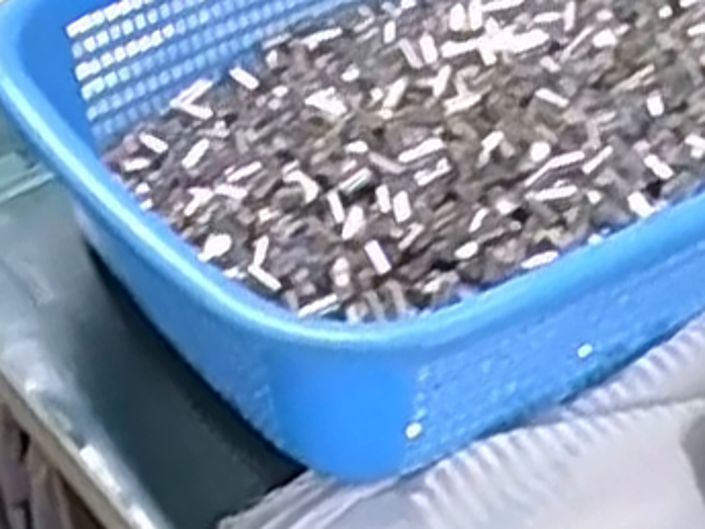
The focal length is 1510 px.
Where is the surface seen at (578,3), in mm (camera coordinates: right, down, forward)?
(76, -88, 512)

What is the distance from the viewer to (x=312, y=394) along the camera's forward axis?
36.9cm

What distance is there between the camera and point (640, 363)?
1.373 feet

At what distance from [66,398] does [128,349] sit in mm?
47

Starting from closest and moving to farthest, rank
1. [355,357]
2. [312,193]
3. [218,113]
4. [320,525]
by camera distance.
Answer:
[355,357], [320,525], [312,193], [218,113]

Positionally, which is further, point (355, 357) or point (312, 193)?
point (312, 193)

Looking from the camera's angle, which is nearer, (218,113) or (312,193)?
(312,193)

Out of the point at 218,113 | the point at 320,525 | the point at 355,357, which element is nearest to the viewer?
the point at 355,357

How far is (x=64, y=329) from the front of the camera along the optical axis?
1.520 feet

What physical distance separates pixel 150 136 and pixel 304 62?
5.9 cm

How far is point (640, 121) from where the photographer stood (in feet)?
1.54

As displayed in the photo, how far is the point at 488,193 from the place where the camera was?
0.44 meters

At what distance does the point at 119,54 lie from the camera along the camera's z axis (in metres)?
0.48

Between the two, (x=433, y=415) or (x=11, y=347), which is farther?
(x=11, y=347)

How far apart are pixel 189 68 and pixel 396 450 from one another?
0.569 ft

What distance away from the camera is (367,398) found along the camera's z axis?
0.36 m

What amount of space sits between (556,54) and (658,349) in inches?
4.47

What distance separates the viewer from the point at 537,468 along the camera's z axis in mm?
398

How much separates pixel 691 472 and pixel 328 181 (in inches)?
5.05

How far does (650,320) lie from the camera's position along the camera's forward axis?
41.4 centimetres

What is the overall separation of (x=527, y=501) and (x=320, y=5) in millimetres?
206

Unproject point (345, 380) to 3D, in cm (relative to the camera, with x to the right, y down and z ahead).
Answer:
(-0.2, 2.7, 35.8)

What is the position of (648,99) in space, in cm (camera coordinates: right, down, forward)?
(9.2, -5.2, 47.7)
